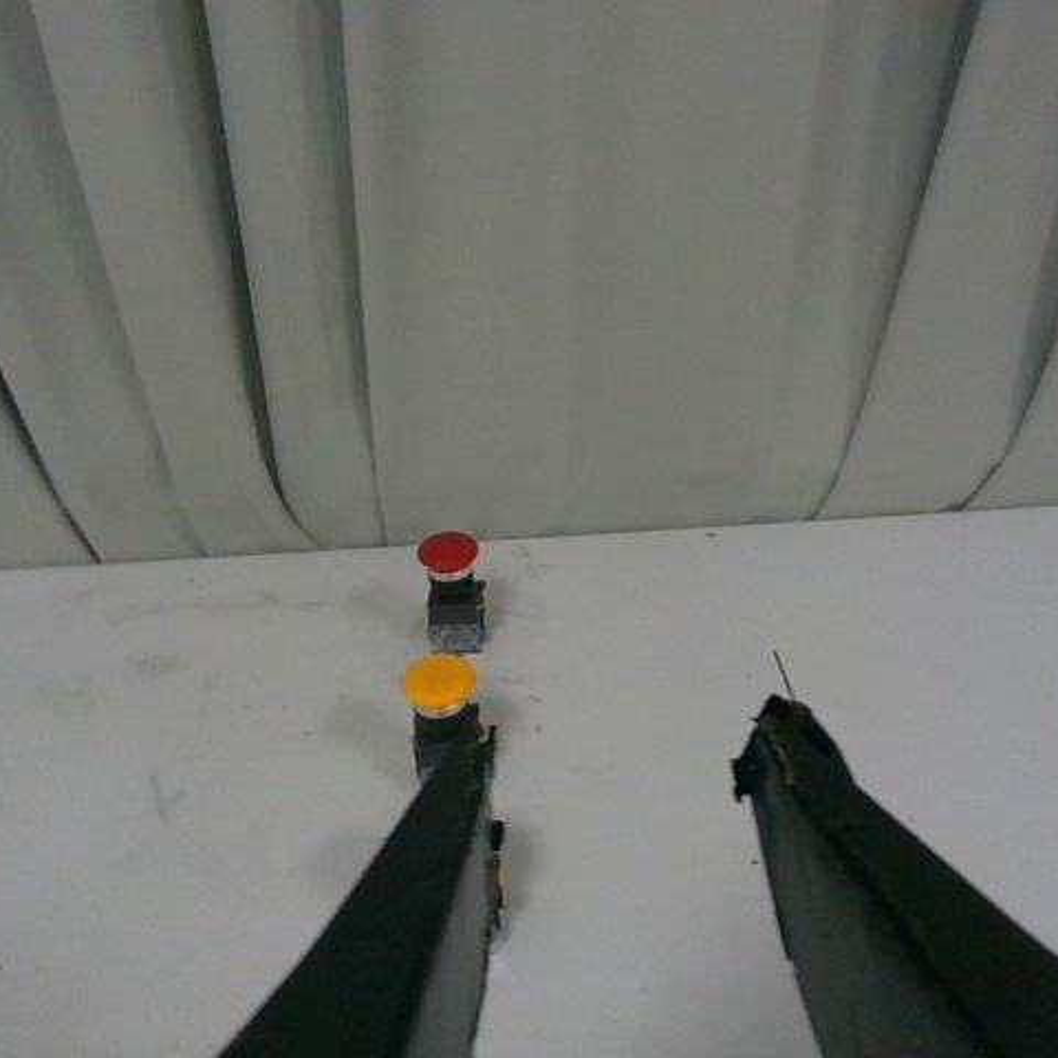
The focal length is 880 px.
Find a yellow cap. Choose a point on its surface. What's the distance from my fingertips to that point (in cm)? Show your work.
Where the fingertips would meet: pixel (583, 737), depth ≈ 10.0 cm
Yellow cap: pixel (439, 682), depth ≈ 44.8 cm
Forward = object depth − fingertip depth = 44.8 − 10.0 = 34.8 cm
Right of the fingertips ≈ -4.6 cm
Down from the fingertips ≈ 5.0 cm
Distance = √(forward² + right² + down²) = √(34.8² + (-4.6)² + 5.0²) = 35.5 cm
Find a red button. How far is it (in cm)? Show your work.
Location: (450, 552)
Edges: (417, 553), (477, 553)
Span in the image = 477 − 417 = 60 px
Physical span ≈ 3.7 cm
Depth = focal length × physical span ÷ span in the image = 880 × 3.7 ÷ 60 = 54.3 cm
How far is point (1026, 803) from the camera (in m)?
0.460
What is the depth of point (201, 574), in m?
0.668
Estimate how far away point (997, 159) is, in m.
0.494
